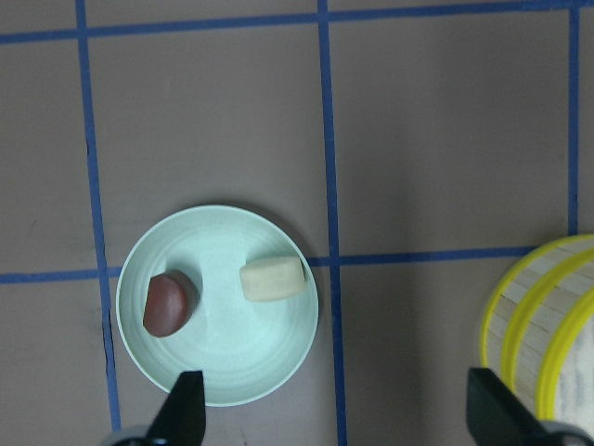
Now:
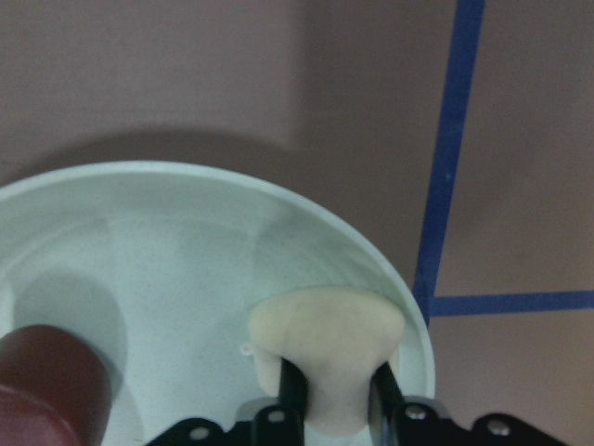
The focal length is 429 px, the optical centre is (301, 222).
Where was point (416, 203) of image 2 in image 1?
[320, 212]
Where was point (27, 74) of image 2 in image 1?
[192, 176]
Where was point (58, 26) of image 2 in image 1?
[202, 161]
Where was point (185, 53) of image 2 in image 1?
[237, 166]
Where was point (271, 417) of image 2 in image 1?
on the gripper
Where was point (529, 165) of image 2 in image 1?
[362, 195]
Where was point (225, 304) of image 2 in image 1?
[252, 252]
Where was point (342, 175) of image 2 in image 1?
[291, 202]
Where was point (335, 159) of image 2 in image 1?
[288, 196]
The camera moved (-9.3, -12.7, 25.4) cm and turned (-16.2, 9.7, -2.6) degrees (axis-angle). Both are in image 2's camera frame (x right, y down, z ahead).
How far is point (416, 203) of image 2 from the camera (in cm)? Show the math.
Match in image 1: (320, 212)
Lens distortion: small
Corrected for the turn = (320, 212) rotated by (16.2, -9.7, 2.6) degrees = (249, 85)
Shift in x = 249 - 416 = -167 px
Pixels from centre = 249 - 301 = -52 px
Depth = (focal length * move right - pixels from centre * move ahead) / shift = (429 * (-9.3) - (-52) * 25.4) / (-167) = (-3989.7 - (-1320.8)) / (-167) = -2668.9 / (-167) = 16.0 cm
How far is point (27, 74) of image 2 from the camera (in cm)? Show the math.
Match in image 1: (192, 176)
Lens distortion: small
Corrected for the turn = (192, 176) rotated by (16.2, -9.7, 2.6) degrees = (103, 31)
Shift in x = 103 - 27 = 76 px
Pixels from centre = 103 - 301 = -198 px
Depth = (focal length * move right - pixels from centre * move ahead) / shift = (429 * (-9.3) - (-198) * 25.4) / 76 = (-3989.7 - (-5029.2)) / 76 = 1039.5 / 76 = 13.7 cm
